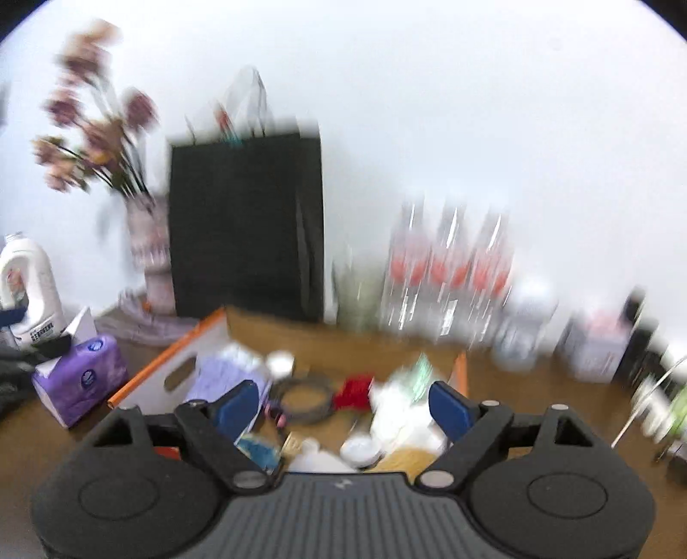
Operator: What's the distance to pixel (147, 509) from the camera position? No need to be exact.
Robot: About 4 cm from the camera.
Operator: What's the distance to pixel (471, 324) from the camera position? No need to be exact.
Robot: About 48 cm from the camera.
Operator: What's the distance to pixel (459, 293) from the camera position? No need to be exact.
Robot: About 45 cm from the camera.
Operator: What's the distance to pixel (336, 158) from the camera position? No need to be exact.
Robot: About 46 cm from the camera.
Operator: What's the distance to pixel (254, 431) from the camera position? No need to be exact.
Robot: About 32 cm from the camera.
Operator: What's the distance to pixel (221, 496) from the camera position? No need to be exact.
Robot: About 5 cm from the camera.
